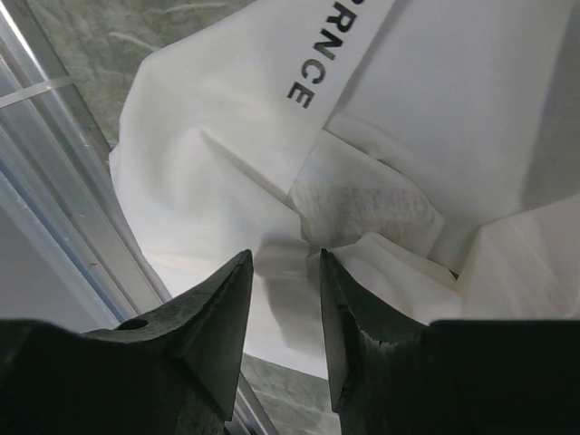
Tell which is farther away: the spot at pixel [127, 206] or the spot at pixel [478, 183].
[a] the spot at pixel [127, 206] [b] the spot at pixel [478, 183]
[a] the spot at pixel [127, 206]
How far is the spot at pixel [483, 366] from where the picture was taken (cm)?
3.1 centimeters
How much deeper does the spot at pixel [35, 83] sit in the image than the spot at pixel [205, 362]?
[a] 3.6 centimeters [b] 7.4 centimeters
[b] 7.4 centimeters
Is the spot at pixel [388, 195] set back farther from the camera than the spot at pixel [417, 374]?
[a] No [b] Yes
[b] Yes
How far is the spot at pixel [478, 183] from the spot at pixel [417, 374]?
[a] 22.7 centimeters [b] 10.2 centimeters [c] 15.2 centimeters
[b] 10.2 centimeters
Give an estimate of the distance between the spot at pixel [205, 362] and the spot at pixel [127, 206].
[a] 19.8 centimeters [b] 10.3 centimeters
[b] 10.3 centimeters
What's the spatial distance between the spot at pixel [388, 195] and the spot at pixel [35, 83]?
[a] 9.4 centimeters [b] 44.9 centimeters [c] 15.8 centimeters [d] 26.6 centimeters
[c] 15.8 centimeters
